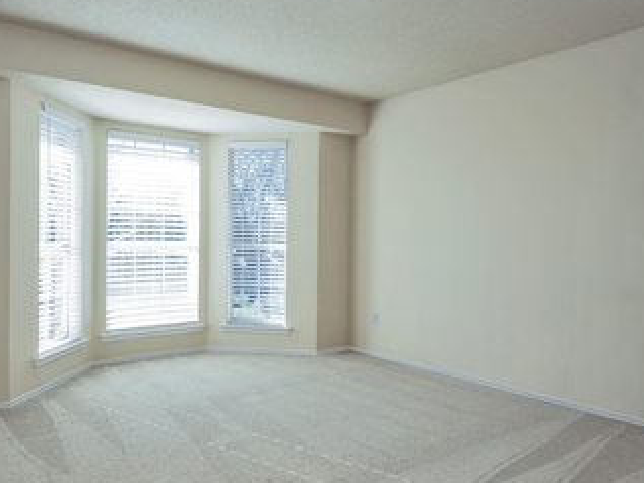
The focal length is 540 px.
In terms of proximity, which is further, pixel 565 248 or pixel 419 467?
pixel 565 248

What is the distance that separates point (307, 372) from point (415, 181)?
2109 millimetres

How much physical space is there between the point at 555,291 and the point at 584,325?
12.7 inches

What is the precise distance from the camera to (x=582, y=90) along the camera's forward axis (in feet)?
13.6

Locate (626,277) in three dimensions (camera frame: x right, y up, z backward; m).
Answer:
(2.12, -0.25, -3.94)

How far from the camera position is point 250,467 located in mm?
2892

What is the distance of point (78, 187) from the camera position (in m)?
4.69

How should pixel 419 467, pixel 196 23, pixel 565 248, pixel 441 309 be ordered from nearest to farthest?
pixel 419 467 → pixel 196 23 → pixel 565 248 → pixel 441 309

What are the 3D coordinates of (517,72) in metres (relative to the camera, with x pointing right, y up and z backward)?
(1.58, 1.39, -4.54)

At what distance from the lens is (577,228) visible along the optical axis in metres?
4.20

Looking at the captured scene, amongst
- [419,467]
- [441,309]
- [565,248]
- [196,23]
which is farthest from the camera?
[441,309]

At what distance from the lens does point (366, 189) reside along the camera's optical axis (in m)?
5.85

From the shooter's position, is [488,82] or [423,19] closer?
[423,19]

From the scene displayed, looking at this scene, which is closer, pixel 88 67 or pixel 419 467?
pixel 419 467

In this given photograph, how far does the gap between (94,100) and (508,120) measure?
343cm

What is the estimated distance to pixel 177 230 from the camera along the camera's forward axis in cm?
555

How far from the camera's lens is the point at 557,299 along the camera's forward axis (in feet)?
14.1

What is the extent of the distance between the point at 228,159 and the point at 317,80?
4.50ft

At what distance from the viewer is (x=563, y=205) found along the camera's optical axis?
428 centimetres

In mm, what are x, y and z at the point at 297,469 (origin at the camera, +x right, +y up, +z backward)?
(-142, -1224, -2889)

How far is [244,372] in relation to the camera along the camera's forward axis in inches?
192

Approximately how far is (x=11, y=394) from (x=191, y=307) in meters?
2.18

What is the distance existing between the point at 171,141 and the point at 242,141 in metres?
0.75
